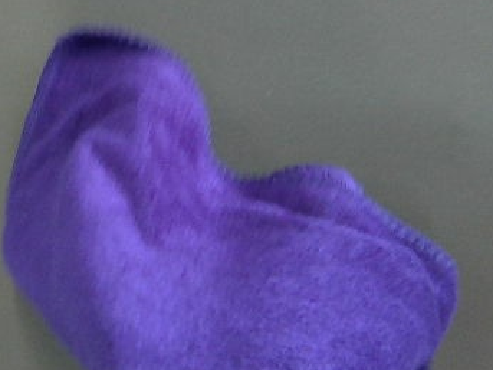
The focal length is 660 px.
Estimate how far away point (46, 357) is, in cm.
27.6
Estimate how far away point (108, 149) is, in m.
0.248
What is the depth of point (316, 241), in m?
0.231
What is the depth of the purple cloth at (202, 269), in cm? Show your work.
Real size ≈ 17.5 cm
Edge pixels: (7, 214), (440, 337)
Size in the image = sqrt((440 - 7)^2 + (337 - 214)^2) = 450 px
Distance from the camera = focal length * real size / size in the image = 660 * 17.5 / 450 = 25.7 cm
